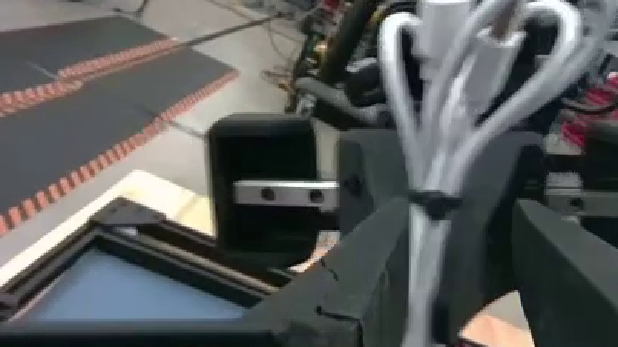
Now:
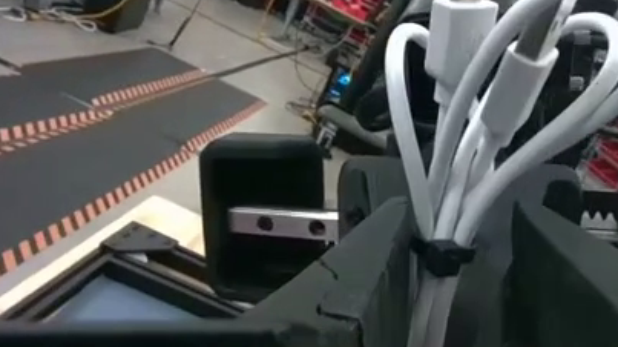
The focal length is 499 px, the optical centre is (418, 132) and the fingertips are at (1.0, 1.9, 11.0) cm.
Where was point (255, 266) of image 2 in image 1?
[259, 233]
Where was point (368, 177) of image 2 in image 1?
[364, 149]
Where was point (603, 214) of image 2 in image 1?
[568, 173]
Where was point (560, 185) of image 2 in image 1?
[528, 149]
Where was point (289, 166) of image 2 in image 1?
[286, 142]
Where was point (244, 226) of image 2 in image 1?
[249, 197]
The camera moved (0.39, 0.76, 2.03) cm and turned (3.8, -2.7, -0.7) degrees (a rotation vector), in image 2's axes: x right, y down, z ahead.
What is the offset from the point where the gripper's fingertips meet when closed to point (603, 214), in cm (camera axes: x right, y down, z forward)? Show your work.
In image 1: (568, 173)
Lens distortion: small
Without the rotation = (568, 173) rotated by (-3.8, 2.7, 0.7) degrees = (595, 209)
Parallax in x = 595 − 603 = -8 px, too small to triangulate
Depth by eye ≈ 18.3 cm
Right of the camera = (x − centre x) × depth / focal length = (603 − 418) × 18.3 / 499 = 6.8 cm
Down from the camera = (y − centre y) × depth / focal length = (214 − 132) × 18.3 / 499 = 3.0 cm
From the fingertips = (right, down, depth) − fingertips = (6.8, 3.0, 18.3) − (1.0, 1.9, 11.0) = (5.8, 1.1, 7.3) cm
Between the fingers? no
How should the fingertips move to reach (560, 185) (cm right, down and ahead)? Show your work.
In image 1: (528, 149)
Lens distortion: small
Without the rotation = (528, 149) rotated by (-3.8, 2.7, 0.7) degrees = (553, 184)
Parallax in x = 553 − 560 = -7 px, too small to triangulate
Depth by eye ≈ 16.9 cm
Right of the camera = (x − centre x) × depth / focal length = (560 − 418) × 16.9 / 499 = 4.8 cm
Down from the camera = (y − centre y) × depth / focal length = (185 − 132) × 16.9 / 499 = 1.8 cm
From the fingertips = (right, down, depth) − fingertips = (4.8, 1.8, 16.9) − (1.0, 1.9, 11.0) = (3.8, -0.1, 5.9) cm
Between the fingers? no
